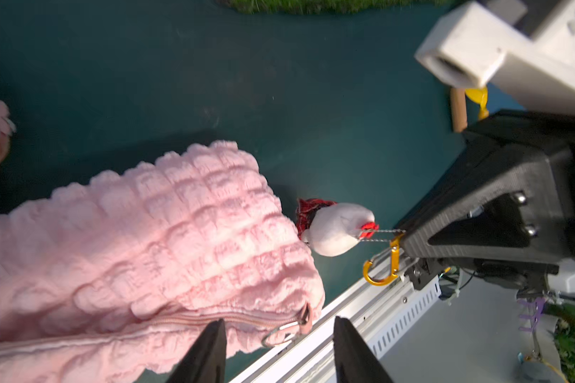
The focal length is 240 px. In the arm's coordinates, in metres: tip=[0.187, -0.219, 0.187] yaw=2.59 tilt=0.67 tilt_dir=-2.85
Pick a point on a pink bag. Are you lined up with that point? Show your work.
Pink bag: pixel (89, 283)
Spot straight below the gripper: (224, 259)
Error right in the image ≈ -0.082 m
Error up in the image ≈ -0.007 m
Image right, in the arm's axes = (cos(yaw), sin(yaw)) = (cos(2.59), sin(2.59)) = (-0.852, 0.524)
Image up, in the arm's axes = (-sin(yaw), cos(yaw)) = (-0.524, -0.852)
Move = error right * image right + error up * image up = -0.082 * (-0.852, 0.524) + (-0.007) * (-0.524, -0.852) = (0.074, -0.037) m
Target = tip + move = (0.187, -0.219) + (0.074, -0.037) = (0.261, -0.256) m
Distance to move = sqrt(0.074^2 + (-0.037)^2) = 0.083 m
Lined up (within 0.02 m)? 0.083 >= 0.02, so no
